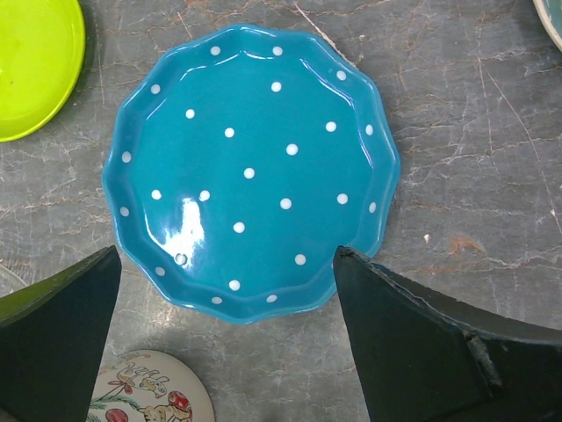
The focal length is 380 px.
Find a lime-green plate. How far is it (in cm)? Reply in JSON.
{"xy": [8, 43], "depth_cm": 32.1}
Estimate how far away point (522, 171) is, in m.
0.233
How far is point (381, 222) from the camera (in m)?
0.228
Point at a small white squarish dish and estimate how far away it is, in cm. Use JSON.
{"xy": [150, 389], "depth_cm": 22.6}
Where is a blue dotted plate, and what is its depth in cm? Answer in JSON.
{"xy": [251, 173], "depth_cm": 26.2}
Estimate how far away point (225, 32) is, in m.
0.256
